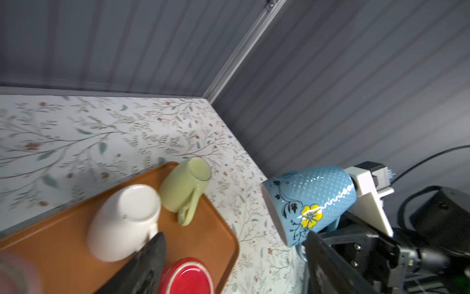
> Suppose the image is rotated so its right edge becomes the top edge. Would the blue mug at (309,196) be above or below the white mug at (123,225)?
above
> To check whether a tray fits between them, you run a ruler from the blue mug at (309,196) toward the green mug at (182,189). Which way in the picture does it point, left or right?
left
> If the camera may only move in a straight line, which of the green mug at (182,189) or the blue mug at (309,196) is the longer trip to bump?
the green mug
